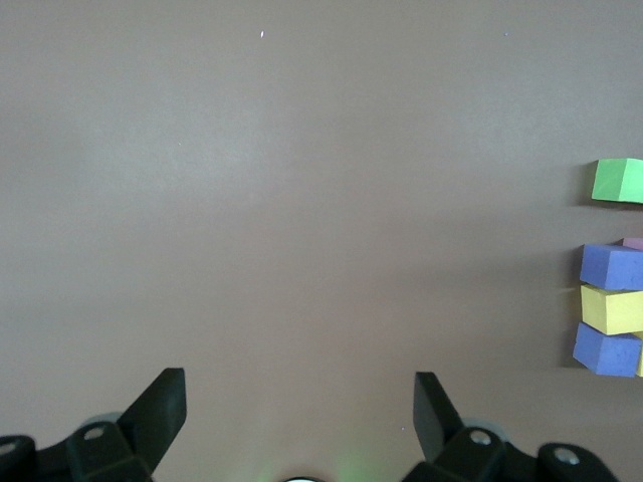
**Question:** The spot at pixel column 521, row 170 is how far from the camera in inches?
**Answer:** 23.7 inches.

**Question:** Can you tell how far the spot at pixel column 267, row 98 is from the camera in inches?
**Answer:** 23.4 inches.

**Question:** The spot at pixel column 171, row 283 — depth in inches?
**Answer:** 25.6 inches.

